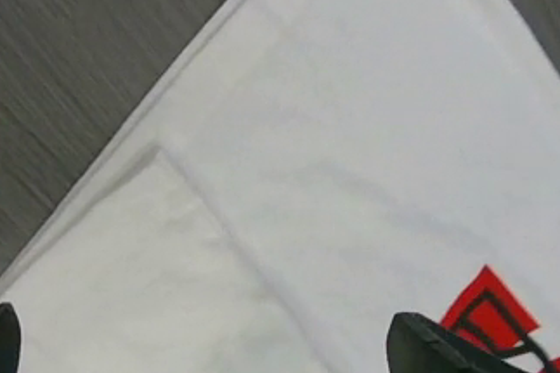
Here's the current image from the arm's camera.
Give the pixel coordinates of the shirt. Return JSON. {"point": [363, 167]}
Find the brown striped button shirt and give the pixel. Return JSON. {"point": null}
